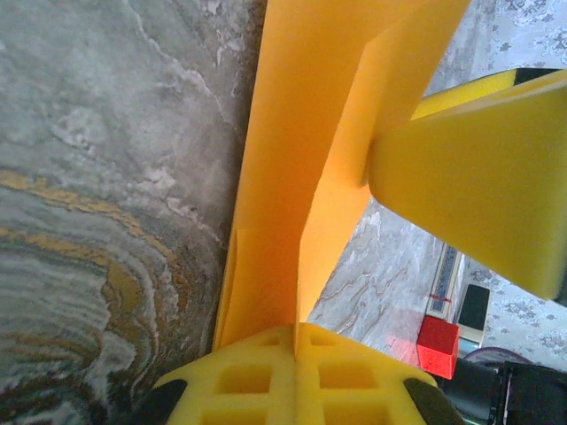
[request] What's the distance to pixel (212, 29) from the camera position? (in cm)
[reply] It's about 6.7 cm away.
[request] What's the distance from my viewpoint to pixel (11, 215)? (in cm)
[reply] About 4.4 cm.
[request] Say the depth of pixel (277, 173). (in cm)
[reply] Roughly 8.0 cm from the viewpoint.
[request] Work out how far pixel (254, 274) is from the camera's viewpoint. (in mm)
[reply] Estimated at 83 mm.
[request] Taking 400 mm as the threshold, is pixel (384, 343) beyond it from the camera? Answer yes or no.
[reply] No.
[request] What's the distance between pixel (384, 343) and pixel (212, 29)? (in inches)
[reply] Somewhere around 7.8 in.
